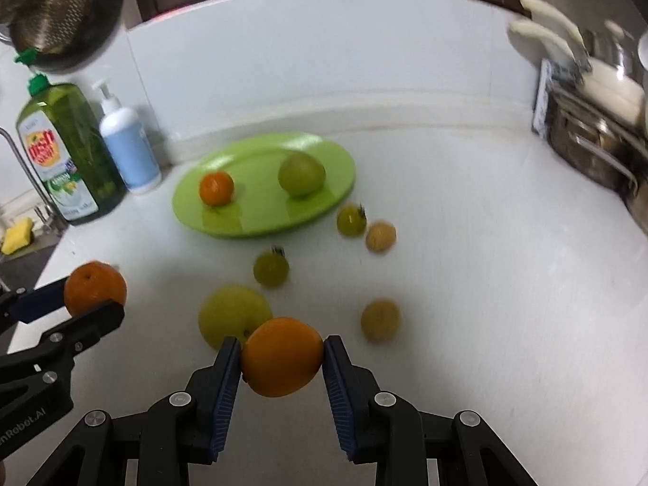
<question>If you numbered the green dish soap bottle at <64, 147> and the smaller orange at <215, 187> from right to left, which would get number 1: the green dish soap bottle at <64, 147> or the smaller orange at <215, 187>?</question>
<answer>the smaller orange</answer>
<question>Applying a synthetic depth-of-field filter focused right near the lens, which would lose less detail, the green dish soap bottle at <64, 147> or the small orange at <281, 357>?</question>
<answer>the small orange</answer>
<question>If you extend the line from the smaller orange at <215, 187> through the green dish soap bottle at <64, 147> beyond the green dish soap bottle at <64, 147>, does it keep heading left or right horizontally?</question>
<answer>left</answer>
